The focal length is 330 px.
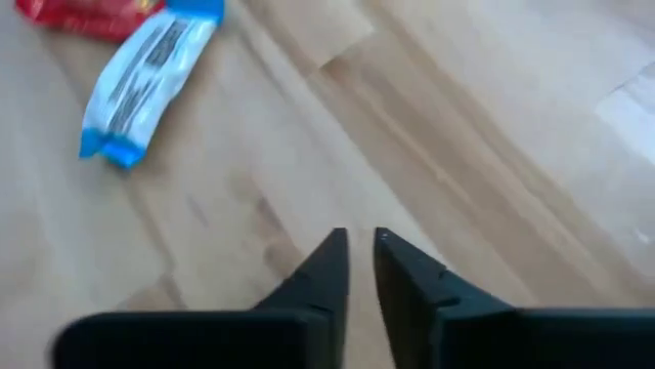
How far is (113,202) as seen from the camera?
0.147 m

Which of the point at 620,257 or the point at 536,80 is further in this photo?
the point at 536,80

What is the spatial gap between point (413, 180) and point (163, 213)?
108 mm

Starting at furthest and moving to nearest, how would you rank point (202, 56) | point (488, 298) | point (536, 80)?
point (202, 56) > point (536, 80) > point (488, 298)

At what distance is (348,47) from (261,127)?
0.186 feet

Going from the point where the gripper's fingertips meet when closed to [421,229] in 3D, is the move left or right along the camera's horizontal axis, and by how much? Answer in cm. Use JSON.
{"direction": "right", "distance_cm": 2.4}

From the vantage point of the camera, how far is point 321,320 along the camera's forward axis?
4.2cm

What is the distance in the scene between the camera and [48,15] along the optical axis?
173mm

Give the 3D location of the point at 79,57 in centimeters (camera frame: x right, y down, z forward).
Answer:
(-13.5, -6.7, 17.3)

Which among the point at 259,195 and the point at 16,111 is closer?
the point at 259,195

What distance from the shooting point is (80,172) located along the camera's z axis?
15.3 cm

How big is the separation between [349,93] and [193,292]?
10.7 centimetres

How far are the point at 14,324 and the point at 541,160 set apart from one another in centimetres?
22.5

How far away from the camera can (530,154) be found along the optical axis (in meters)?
0.135

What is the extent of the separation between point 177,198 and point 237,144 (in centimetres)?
3.5

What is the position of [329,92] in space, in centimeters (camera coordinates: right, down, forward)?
(-0.2, -4.2, 15.2)

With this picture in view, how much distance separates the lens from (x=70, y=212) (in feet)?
0.485

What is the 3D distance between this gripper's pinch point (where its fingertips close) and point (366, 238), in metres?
0.023

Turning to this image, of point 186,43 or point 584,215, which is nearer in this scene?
point 584,215

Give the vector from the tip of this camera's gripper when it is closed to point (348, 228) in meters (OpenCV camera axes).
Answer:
(-0.005, -0.001, 0.024)

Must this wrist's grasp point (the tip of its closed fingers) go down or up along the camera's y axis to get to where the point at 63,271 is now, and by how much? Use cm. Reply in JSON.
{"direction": "down", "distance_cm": 1.8}

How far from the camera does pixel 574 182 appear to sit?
5.10 inches

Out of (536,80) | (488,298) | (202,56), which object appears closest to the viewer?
(488,298)

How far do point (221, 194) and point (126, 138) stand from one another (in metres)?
0.047

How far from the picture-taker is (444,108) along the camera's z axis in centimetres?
14.5

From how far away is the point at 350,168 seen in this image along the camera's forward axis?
0.141 metres

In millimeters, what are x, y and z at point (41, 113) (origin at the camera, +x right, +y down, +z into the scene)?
(-148, -36, 165)
